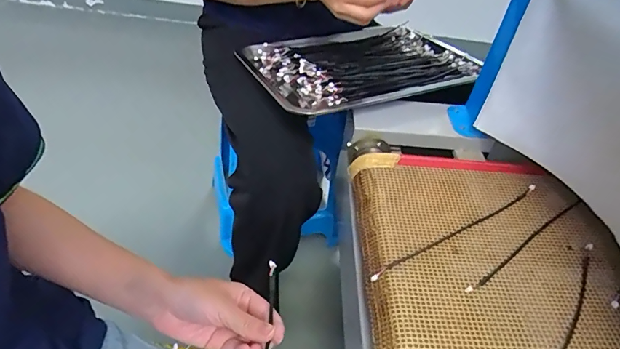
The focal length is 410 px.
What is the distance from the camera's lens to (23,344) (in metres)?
0.33

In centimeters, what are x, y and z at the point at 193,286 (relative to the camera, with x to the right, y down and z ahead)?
(-10.2, 9.7, 35.9)

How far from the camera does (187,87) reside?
87.49 inches

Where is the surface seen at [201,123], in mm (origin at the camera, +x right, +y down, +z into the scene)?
(-603, -285, 2283)

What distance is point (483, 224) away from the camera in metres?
0.51

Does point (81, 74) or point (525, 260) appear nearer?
point (525, 260)

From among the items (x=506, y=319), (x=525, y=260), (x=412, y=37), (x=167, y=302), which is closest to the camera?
(x=167, y=302)

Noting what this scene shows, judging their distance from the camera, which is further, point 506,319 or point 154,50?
point 154,50

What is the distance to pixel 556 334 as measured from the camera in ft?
1.36

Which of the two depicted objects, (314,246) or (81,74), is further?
(81,74)

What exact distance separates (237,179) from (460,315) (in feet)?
1.36

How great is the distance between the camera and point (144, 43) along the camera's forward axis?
213.8 cm

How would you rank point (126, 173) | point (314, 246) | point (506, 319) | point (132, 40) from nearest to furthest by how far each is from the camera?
1. point (506, 319)
2. point (314, 246)
3. point (132, 40)
4. point (126, 173)

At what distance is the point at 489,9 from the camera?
88.5 centimetres

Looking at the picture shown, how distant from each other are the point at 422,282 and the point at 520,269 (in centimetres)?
12.0

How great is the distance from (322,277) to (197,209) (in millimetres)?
1462

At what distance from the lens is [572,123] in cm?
48.2

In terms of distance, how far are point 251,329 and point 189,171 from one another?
2.13 metres

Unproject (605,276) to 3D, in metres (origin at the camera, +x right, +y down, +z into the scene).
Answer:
(0.333, 0.115, 0.465)

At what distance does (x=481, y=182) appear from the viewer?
0.56 meters

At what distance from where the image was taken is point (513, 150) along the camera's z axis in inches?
22.70

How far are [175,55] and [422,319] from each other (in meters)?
2.07

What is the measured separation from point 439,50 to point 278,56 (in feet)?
1.01
